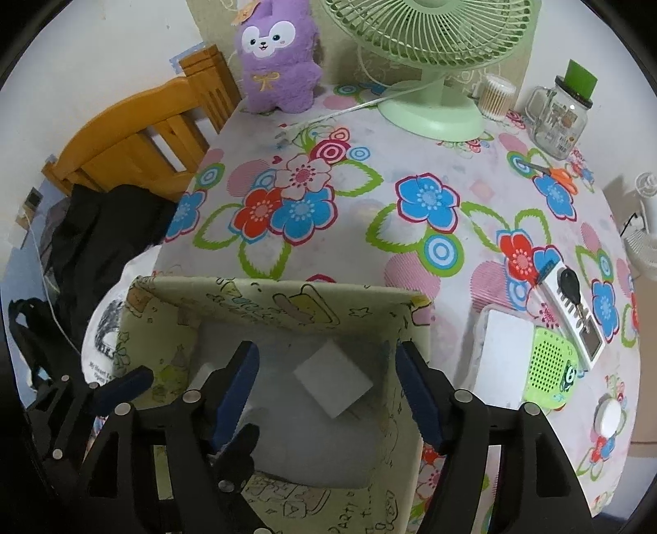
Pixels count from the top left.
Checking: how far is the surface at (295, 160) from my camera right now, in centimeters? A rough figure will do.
It's about 30 cm away.

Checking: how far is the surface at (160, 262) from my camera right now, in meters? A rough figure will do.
It's 0.27 m away.

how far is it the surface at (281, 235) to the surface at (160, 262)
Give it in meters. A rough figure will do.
Looks like 0.17 m.

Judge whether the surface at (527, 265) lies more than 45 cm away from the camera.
no

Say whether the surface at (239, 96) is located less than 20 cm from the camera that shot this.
no

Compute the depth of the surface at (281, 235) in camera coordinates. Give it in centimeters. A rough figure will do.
The depth is 26 cm.

